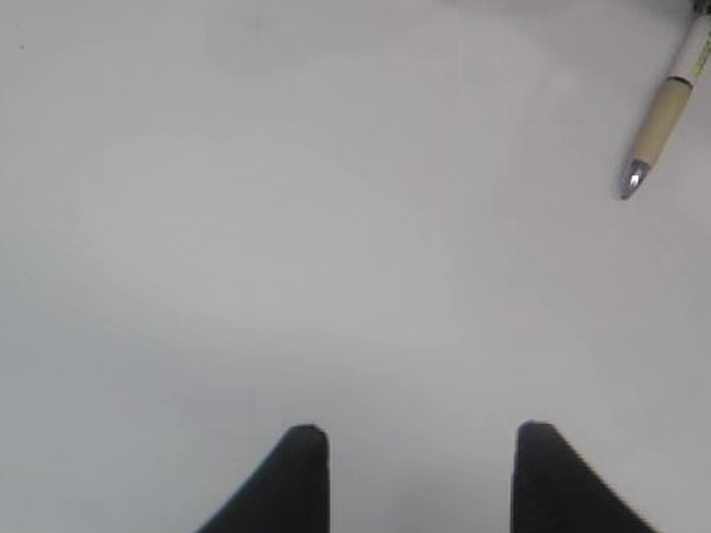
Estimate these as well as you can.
pixel (18, 329) distance from viewpoint:
30 cm
distance from camera to the pen at (670, 102):
32 cm
pixel (710, 73) z distance from camera:
33 cm
pixel (324, 114) depth (from camera):
32 cm
distance camera to pixel (89, 130):
31 cm
